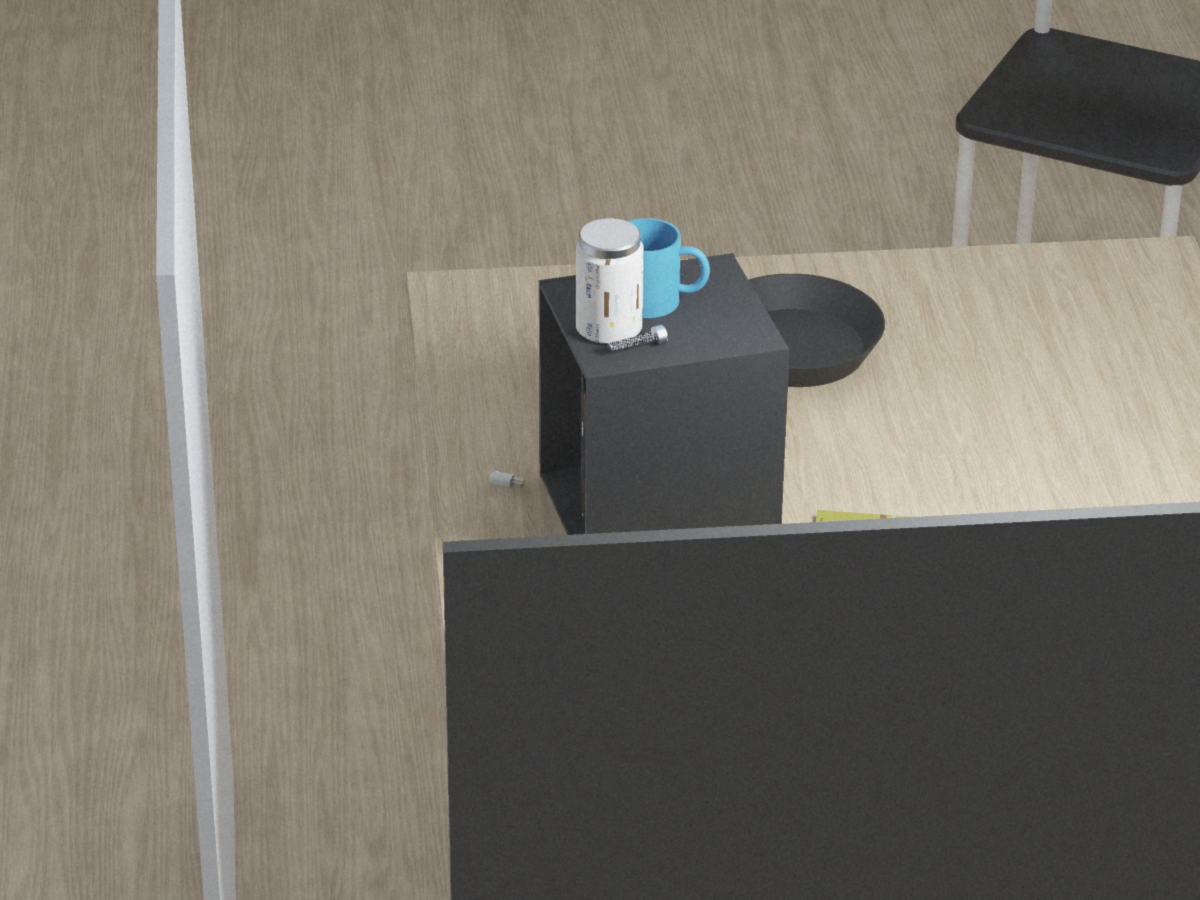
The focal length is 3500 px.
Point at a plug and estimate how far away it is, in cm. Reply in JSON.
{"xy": [506, 479], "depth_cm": 444.9}
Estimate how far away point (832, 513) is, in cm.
439.2
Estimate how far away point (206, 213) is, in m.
6.78
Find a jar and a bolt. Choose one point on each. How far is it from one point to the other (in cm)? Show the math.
Jar: at (609, 281), depth ≈ 413.9 cm
Bolt: at (652, 336), depth ≈ 418.5 cm
Difference across the image ≈ 8.2 cm
Depth difference = 418.5 - 413.9 = 4.6 cm
Straight-line distance = √(difference across the image² + depth difference²) = √(8.2² + 4.6²) = 9.4 cm
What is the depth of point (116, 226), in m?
6.74
